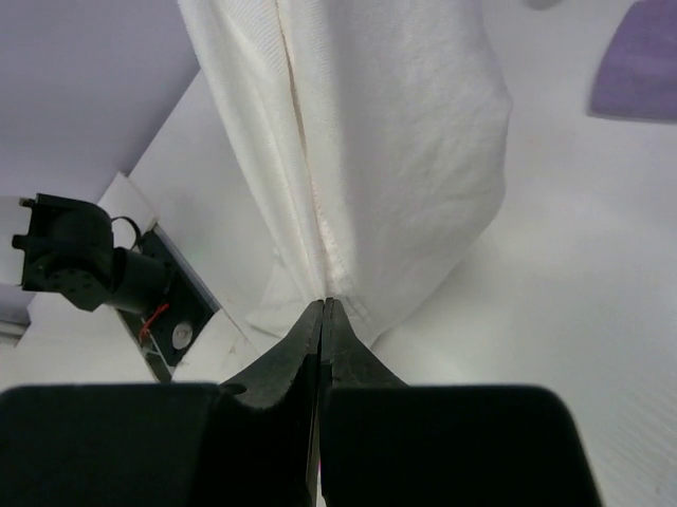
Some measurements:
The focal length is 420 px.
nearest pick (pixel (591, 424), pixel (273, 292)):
pixel (591, 424)
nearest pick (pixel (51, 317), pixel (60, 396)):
pixel (60, 396)
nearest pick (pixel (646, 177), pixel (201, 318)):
pixel (646, 177)
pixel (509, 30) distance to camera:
0.329 m
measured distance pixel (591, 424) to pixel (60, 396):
0.247 m
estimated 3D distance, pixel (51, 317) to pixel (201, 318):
0.372 m
